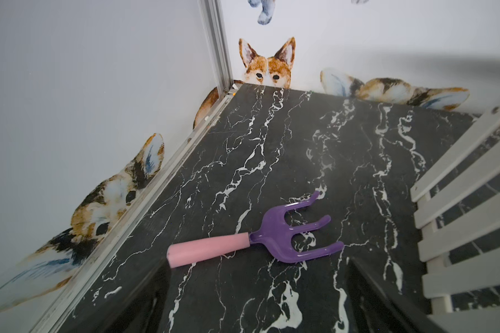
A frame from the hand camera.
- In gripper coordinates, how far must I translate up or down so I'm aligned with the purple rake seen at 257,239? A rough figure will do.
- You'd move 10cm down.
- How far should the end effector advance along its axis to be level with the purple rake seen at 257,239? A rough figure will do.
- 11cm or so.
